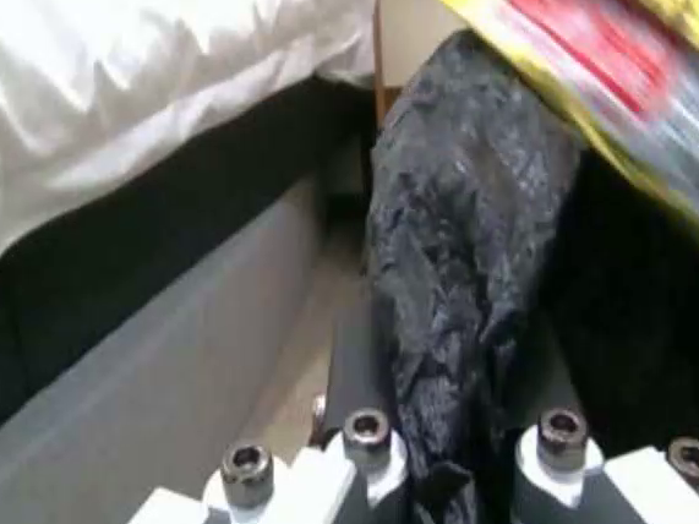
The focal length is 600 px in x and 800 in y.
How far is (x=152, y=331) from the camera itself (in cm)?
60.2

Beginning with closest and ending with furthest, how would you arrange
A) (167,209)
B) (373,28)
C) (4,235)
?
1. (4,235)
2. (167,209)
3. (373,28)

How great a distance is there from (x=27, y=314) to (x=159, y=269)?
0.168m

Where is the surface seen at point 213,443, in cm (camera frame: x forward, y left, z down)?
(68.9, 15.4, 15.6)

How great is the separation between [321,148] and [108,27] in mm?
561

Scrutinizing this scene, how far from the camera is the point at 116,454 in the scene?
541 millimetres

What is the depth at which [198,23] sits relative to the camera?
22.75 inches

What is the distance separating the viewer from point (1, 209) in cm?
40.3

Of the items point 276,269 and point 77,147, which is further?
point 276,269

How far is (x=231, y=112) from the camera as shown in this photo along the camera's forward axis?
2.154ft

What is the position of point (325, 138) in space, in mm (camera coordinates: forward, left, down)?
(1025, 39, -156)

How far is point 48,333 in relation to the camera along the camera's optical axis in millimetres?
493

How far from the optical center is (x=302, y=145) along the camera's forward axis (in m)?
0.936

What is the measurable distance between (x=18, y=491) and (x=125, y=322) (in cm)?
16.3

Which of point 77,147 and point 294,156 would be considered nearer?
point 77,147

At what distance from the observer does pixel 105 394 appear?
531 mm

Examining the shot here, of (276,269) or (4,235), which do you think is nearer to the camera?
(4,235)

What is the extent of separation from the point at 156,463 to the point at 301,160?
0.460 meters

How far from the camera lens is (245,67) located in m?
0.662

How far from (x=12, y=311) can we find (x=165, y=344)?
0.566 feet

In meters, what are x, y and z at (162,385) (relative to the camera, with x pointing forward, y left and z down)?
(0.602, 0.184, 0.092)

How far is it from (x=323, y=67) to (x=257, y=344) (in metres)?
0.318

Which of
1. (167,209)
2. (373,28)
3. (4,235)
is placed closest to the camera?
(4,235)
